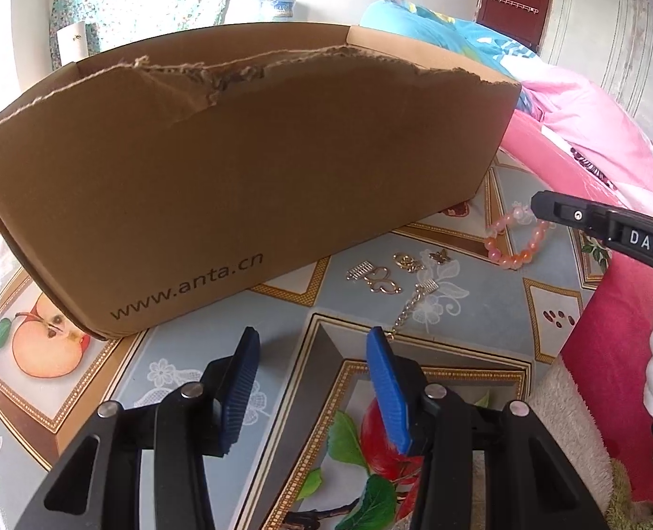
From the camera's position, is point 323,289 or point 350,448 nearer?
point 350,448

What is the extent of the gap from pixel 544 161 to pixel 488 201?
0.576 ft

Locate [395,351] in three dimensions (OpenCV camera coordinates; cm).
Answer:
(3.4, 4.2, 13.5)

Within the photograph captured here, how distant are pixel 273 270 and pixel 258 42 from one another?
244 millimetres

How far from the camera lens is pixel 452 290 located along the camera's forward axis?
16.4 cm

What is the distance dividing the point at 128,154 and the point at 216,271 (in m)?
0.07

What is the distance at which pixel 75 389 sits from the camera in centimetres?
9.2

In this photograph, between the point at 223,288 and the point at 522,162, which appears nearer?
the point at 223,288

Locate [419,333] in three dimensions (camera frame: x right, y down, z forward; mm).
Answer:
(48, 35, 143)

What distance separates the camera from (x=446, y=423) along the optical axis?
0.203ft

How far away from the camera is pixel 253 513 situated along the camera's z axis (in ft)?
0.26

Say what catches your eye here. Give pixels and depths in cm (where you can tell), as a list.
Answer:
- small gold trinkets (390,273): 16.6 cm
- thin chain (409,310)
- pink bead bracelet (517,238)

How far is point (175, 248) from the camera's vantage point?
0.328 feet

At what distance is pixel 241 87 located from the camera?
0.227ft

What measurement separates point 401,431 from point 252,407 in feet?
0.22

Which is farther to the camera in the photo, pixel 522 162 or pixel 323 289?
pixel 522 162

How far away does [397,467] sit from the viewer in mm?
99

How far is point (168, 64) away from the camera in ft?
0.63
